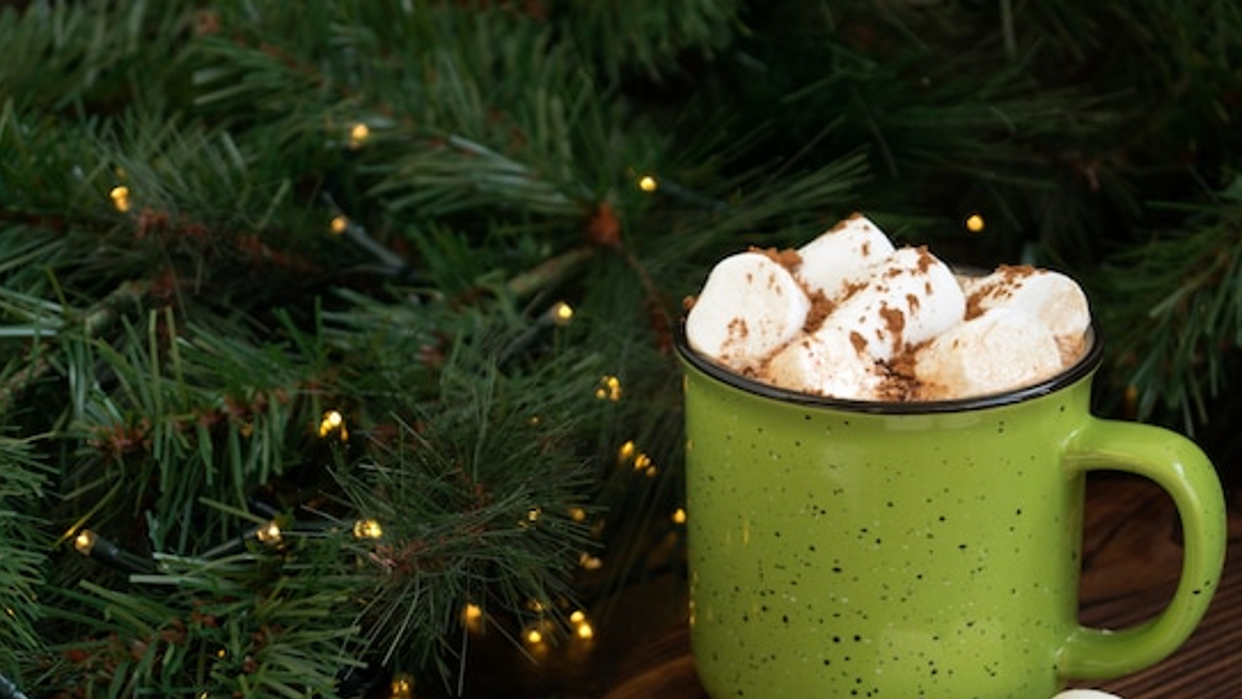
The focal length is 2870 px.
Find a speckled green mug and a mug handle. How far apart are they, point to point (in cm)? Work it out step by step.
Speckled green mug: pixel (913, 551), depth ≈ 61.2 cm
Mug handle: pixel (1197, 544), depth ≈ 61.9 cm
Offset across the image ≈ 6.2 cm
Depth offset = 61.9 - 61.2 = 0.7 cm
Distance = √(offset across the image² + depth offset²) = √(6.2² + 0.7²) = 6.2 cm
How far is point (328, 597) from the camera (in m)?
0.61
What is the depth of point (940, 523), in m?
0.61
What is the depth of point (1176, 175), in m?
0.79
